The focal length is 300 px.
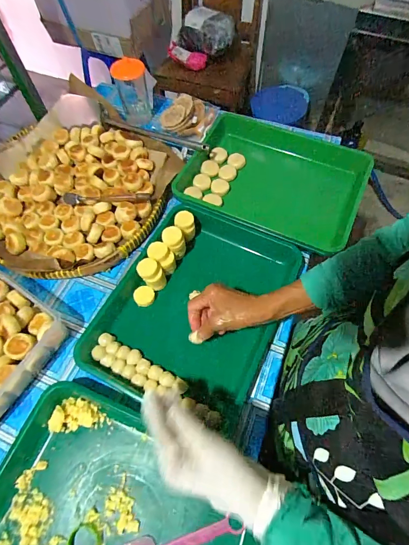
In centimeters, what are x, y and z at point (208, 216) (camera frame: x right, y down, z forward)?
(0.9, -10.9, 58.9)

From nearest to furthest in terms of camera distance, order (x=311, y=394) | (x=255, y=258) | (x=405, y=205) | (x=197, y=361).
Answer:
(x=311, y=394)
(x=197, y=361)
(x=255, y=258)
(x=405, y=205)

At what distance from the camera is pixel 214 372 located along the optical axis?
49.6cm

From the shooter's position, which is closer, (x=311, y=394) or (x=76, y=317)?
(x=311, y=394)

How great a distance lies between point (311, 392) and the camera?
337mm

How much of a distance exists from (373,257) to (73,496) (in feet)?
1.67

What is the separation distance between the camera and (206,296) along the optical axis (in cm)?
43.8

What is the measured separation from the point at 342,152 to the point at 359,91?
0.82 m

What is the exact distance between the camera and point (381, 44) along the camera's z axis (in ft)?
3.27

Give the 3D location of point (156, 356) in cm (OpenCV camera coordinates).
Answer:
(-8.1, 14.1, 50.6)

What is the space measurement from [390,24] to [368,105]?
40.1cm

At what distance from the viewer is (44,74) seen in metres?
2.07

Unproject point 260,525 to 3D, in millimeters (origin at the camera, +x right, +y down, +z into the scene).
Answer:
(49, 221, 262)

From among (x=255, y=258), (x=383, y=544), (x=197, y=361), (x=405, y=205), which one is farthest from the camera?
(x=405, y=205)

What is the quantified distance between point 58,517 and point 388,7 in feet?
4.77

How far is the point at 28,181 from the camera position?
2.163 feet

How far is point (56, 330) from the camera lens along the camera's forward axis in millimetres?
499

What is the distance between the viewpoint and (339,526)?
263 mm

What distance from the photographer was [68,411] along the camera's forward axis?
1.508 feet

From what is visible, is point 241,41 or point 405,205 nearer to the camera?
point 241,41

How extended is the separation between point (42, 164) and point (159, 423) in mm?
630

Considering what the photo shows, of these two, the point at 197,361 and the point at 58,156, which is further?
the point at 58,156

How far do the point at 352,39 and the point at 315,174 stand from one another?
64.0 centimetres
